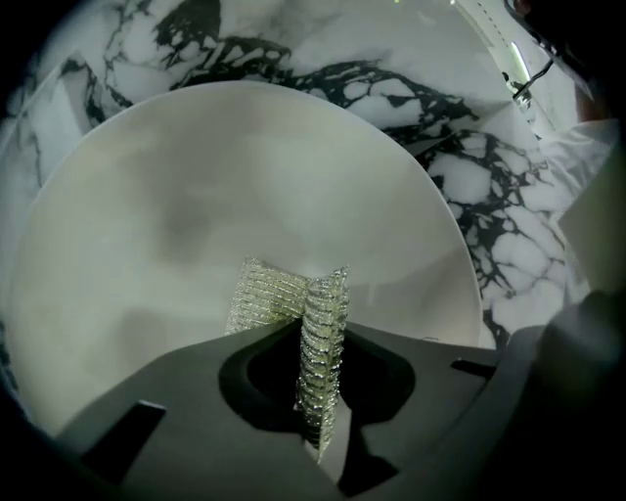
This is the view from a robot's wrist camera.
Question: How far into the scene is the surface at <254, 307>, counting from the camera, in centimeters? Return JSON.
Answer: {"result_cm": 10.9}

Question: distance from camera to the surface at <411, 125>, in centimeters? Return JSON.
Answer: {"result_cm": 9.5}

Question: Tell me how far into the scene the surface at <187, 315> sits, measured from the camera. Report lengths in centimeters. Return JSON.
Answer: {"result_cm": 9.5}

